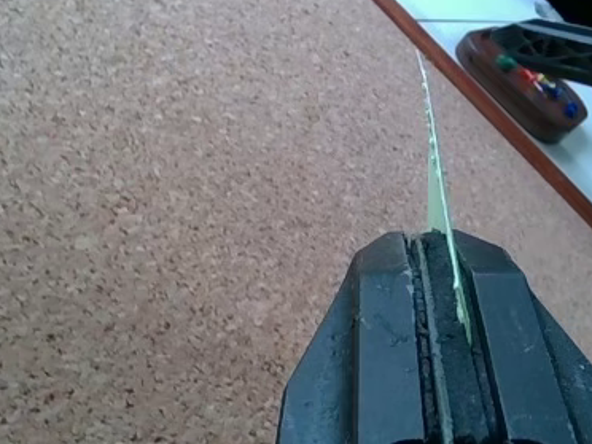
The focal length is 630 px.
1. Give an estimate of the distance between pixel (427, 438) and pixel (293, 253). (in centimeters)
12.2 centimeters
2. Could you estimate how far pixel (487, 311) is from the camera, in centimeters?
6.7 centimeters
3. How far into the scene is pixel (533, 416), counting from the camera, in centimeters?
5.8 centimeters
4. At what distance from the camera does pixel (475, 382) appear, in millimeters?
62 millimeters
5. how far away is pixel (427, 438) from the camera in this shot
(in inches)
2.3 inches
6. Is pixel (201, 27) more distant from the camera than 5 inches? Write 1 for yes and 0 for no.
1
